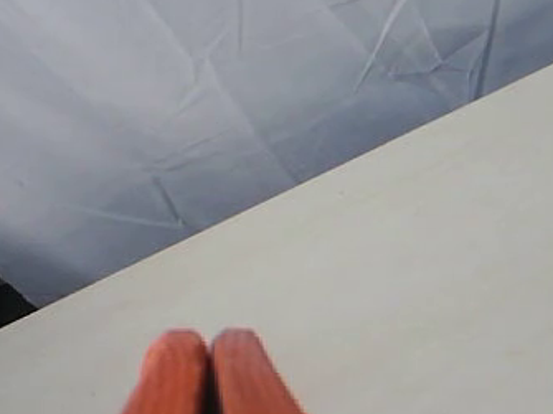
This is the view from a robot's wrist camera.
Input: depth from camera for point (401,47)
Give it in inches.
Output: Around 27.9 in
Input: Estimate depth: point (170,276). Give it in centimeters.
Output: Around 68.1 cm
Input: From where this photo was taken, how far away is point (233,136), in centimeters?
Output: Around 74.3 cm
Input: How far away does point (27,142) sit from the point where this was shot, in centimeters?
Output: Around 71.5 cm
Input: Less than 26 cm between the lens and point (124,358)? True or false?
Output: False
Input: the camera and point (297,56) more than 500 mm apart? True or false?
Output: True
